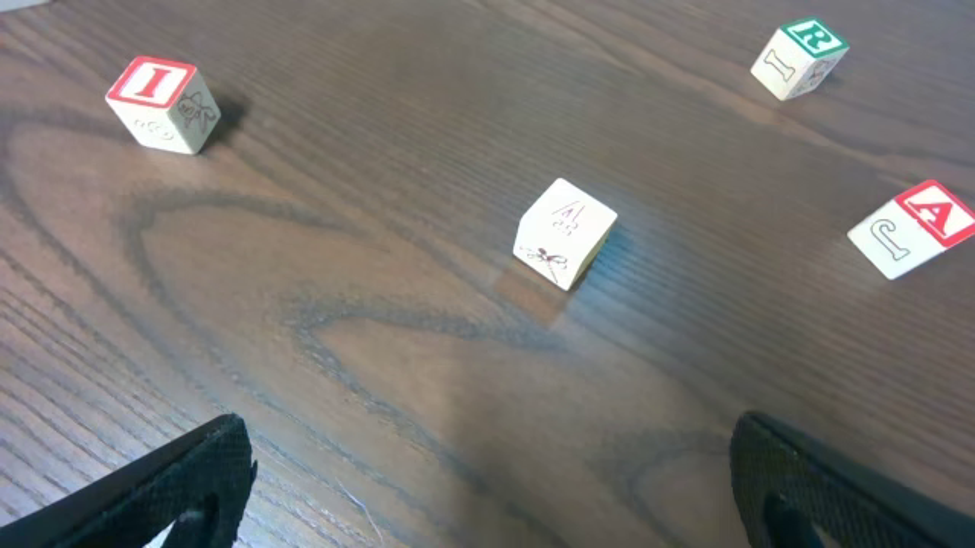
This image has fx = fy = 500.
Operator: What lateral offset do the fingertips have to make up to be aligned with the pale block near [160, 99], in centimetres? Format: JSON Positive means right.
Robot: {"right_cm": -14.4}
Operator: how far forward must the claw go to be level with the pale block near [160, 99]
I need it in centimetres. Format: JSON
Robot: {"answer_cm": 15.6}
